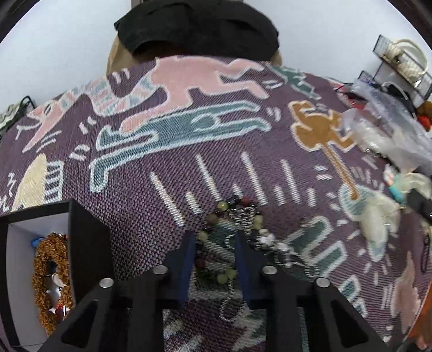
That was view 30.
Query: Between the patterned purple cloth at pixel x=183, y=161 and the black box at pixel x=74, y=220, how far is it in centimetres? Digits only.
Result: 11.7
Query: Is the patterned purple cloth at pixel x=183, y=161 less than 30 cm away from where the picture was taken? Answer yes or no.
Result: yes
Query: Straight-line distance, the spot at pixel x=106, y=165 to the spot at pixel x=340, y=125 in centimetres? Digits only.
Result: 36.0
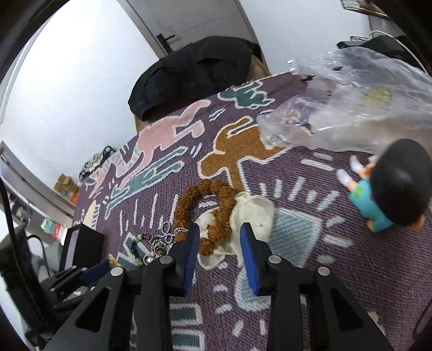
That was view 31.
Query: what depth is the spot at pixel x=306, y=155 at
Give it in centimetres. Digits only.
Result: 18.5
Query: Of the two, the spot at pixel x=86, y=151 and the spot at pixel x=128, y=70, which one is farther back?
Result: spot at pixel x=86, y=151
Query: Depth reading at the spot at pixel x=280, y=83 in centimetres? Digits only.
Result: 29.4
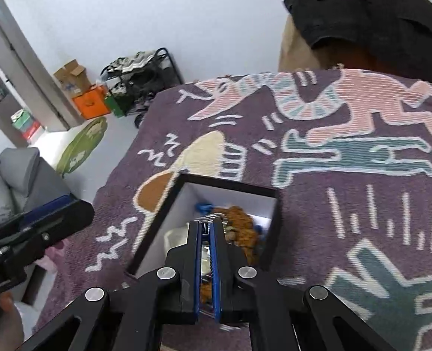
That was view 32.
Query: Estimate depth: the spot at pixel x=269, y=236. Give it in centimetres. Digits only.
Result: 17.7
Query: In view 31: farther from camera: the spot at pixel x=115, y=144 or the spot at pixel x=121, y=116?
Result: spot at pixel x=115, y=144
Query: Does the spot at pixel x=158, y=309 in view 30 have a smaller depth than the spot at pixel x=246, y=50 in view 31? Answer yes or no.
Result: yes
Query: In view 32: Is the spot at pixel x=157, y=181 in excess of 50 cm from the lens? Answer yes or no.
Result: no
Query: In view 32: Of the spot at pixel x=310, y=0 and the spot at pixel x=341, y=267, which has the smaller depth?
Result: spot at pixel x=341, y=267
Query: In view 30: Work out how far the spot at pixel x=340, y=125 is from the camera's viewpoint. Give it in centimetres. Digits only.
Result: 25.7
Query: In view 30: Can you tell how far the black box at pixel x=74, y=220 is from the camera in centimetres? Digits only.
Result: 7.7
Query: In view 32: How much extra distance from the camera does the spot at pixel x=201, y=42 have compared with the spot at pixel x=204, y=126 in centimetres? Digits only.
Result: 116.2
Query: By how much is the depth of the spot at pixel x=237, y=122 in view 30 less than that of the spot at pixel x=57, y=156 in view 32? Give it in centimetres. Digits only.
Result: 186.1
